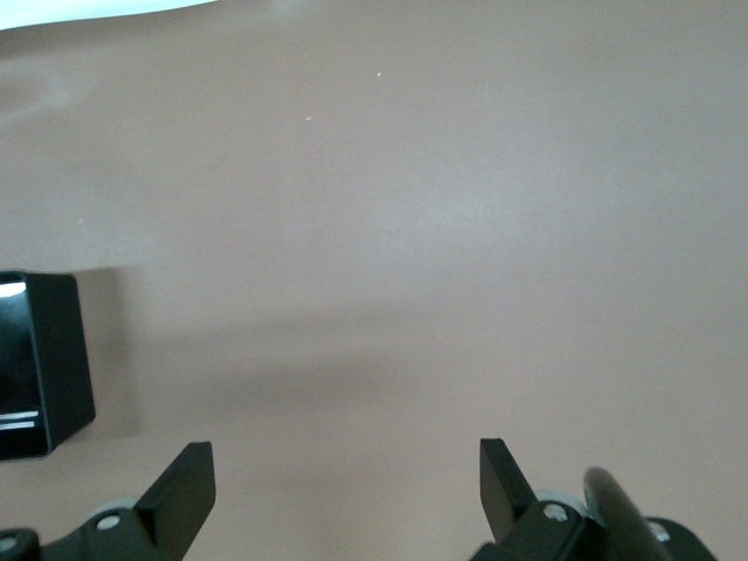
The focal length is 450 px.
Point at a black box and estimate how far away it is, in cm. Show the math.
Position in the image: (44, 379)
Opposite edges: (47, 275), (47, 454)
Span in the image = 454 − 275 = 179 px
Actual span ≈ 23.0 cm
Distance = focal length × actual span ÷ span in the image = 450 × 23.0 ÷ 179 = 57.8 cm
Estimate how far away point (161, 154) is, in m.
0.641
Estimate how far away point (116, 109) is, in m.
0.640
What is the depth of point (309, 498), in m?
0.661
